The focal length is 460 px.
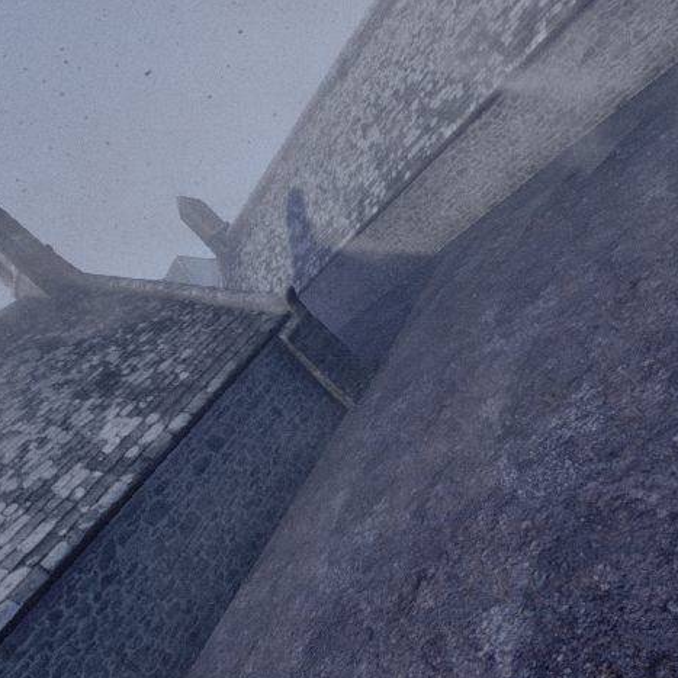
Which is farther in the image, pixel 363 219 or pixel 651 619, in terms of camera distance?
pixel 363 219

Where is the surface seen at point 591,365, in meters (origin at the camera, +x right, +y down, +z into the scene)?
(3.04, 0.33, 5.57)

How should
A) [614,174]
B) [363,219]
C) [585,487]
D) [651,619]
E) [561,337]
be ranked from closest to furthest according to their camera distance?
[651,619] < [585,487] < [561,337] < [614,174] < [363,219]

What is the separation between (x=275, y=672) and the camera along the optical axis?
18.7ft

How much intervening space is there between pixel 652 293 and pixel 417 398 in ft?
14.4

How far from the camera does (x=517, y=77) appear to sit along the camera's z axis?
1463 cm

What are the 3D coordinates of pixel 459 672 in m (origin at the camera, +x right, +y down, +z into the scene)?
(1.01, 2.81, 3.72)

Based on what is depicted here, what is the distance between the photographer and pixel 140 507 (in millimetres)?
8376

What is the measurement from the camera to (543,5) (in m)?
13.8

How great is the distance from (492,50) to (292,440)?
1361 centimetres

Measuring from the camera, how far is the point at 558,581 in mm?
3687

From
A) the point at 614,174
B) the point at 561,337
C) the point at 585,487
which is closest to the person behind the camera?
the point at 585,487

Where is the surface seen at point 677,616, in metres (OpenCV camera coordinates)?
(2.17, 1.79, 2.86)

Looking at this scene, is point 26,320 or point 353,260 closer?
point 26,320

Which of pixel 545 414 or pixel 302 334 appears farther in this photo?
pixel 302 334

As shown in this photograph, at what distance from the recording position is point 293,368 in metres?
11.7

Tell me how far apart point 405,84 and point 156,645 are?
19487 mm

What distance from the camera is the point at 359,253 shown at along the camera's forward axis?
829 inches

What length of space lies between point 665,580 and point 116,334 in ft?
41.0

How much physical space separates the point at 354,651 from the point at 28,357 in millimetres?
11318

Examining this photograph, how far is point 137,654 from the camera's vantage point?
291 inches

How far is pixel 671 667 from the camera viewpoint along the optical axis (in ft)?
8.78

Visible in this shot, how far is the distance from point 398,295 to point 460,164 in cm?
517
